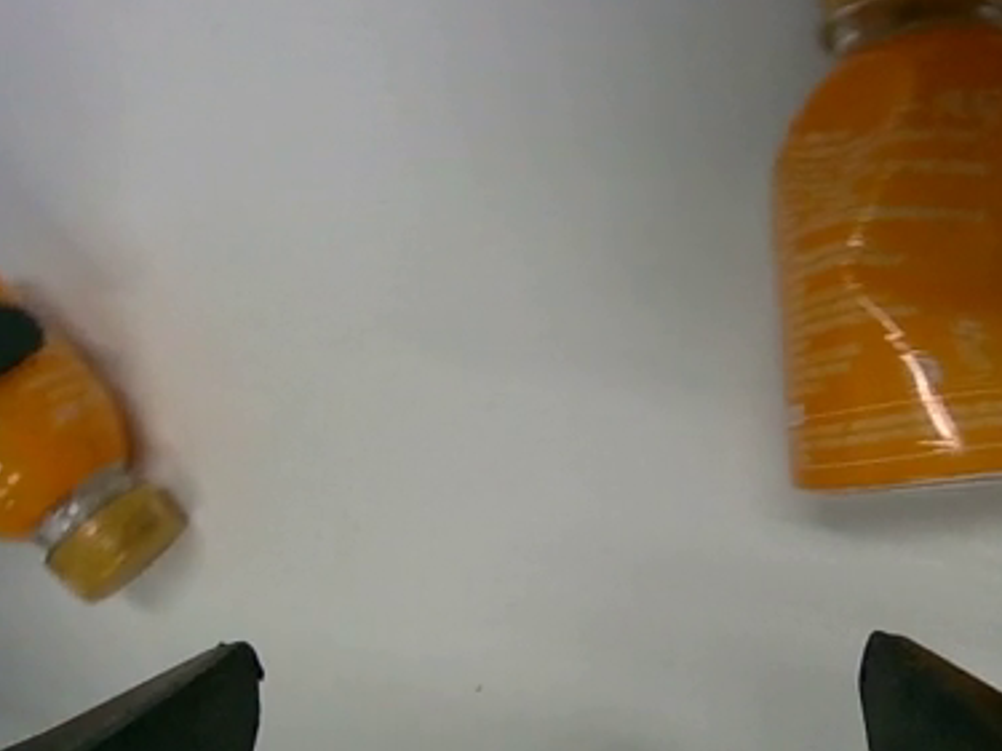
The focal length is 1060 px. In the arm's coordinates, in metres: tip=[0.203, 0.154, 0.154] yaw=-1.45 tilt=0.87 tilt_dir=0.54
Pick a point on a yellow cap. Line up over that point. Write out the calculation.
Yellow cap: pixel (129, 533)
Where the gripper would land: (802, 557)
Offset right in the image ≈ -0.200 m
Offset up in the image ≈ 0.003 m
Image right, in the arm's axes = (cos(yaw), sin(yaw)) = (cos(-1.45), sin(-1.45)) = (0.121, -0.993)
Image up, in the arm's axes = (-sin(yaw), cos(yaw)) = (0.993, 0.121)
Move = offset right · image right + offset up · image up = -0.200 · (0.121, -0.993) + 0.003 · (0.993, 0.121) = (-0.021, 0.199) m
Goal = tip + move = (0.203, 0.154) + (-0.021, 0.199) = (0.182, 0.353) m
Distance to move = √((-0.021)² + 0.199²) = 0.200 m
Lined up already (within 0.02 m)? 0.200 ≥ 0.02, so no
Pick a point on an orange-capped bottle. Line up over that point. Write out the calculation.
Orange-capped bottle: pixel (944, 233)
Where the gripper would land: (802, 557)
Offset right in the image ≈ 0.040 m
Offset up in the image ≈ 0.068 m
Image right, in the arm's axes = (cos(yaw), sin(yaw)) = (cos(-1.45), sin(-1.45)) = (0.121, -0.993)
Image up, in the arm's axes = (-sin(yaw), cos(yaw)) = (0.993, 0.121)
Move = offset right · image right + offset up · image up = 0.040 · (0.121, -0.993) + 0.068 · (0.993, 0.121) = (0.072, -0.031) m
Goal = tip + move = (0.203, 0.154) + (0.072, -0.031) = (0.275, 0.123) m
Distance to move = √(0.072² + (-0.031)²) = 0.078 m
Lined up already (within 0.02 m)? 0.078 ≥ 0.02, so no
